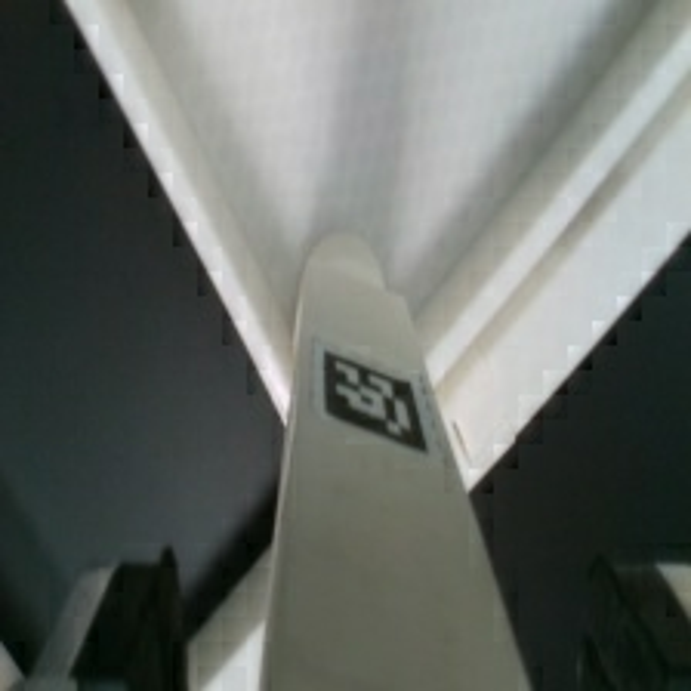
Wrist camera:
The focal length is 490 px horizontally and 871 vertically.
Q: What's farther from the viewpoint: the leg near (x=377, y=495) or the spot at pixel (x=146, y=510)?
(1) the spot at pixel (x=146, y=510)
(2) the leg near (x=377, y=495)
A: (1) the spot at pixel (x=146, y=510)
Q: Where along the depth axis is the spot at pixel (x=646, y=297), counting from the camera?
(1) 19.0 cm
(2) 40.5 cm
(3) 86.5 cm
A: (1) 19.0 cm
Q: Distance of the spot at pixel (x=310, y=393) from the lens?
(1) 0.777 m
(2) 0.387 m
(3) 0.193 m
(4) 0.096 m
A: (4) 0.096 m
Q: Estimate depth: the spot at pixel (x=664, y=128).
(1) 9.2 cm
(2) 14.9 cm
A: (2) 14.9 cm
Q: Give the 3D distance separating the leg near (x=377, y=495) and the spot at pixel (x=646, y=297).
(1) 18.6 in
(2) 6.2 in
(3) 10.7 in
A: (2) 6.2 in
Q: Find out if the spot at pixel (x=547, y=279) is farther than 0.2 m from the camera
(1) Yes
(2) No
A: (2) No
